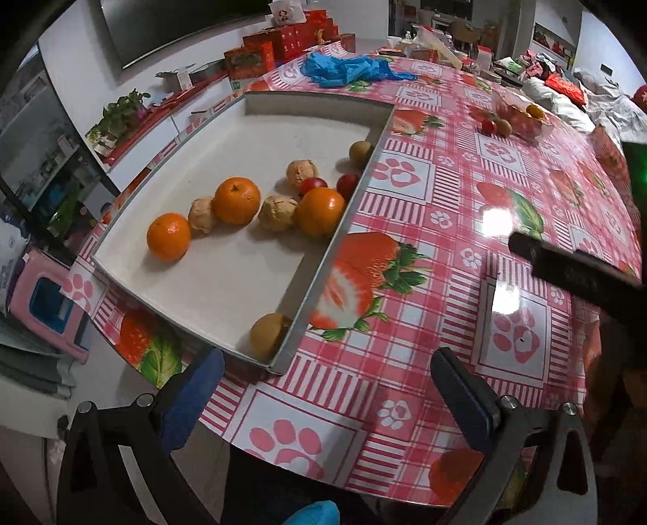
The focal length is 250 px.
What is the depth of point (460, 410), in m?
0.075
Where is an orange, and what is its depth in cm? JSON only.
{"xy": [169, 232], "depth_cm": 16.0}
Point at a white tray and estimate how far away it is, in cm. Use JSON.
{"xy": [234, 276], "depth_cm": 17.2}
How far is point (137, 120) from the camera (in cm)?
98.3
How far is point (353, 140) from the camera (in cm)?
24.0
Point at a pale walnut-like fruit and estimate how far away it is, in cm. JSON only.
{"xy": [277, 210], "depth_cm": 16.6}
